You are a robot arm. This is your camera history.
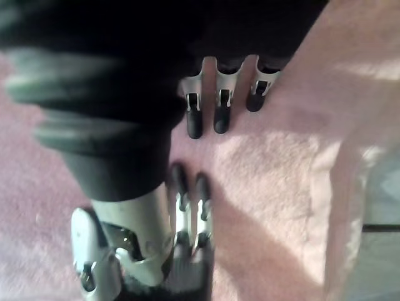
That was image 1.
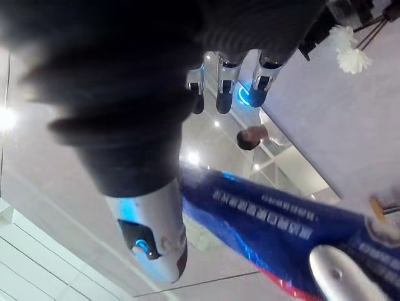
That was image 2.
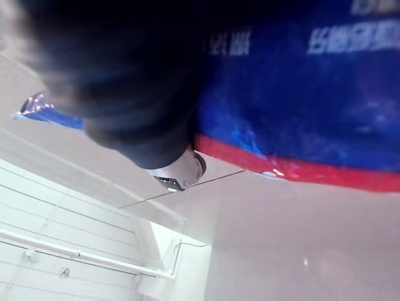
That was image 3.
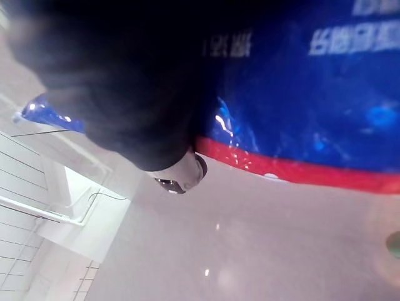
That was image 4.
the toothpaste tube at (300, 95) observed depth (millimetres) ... 56
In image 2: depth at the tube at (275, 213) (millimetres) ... 111
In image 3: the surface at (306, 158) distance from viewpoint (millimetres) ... 60
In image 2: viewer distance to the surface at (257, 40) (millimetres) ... 67
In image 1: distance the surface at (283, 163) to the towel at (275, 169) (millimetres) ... 11
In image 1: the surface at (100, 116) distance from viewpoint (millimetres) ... 49
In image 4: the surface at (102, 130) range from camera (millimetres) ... 64
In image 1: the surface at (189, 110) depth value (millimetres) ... 158
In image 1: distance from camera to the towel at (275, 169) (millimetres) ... 198
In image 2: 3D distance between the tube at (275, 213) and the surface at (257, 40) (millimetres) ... 90
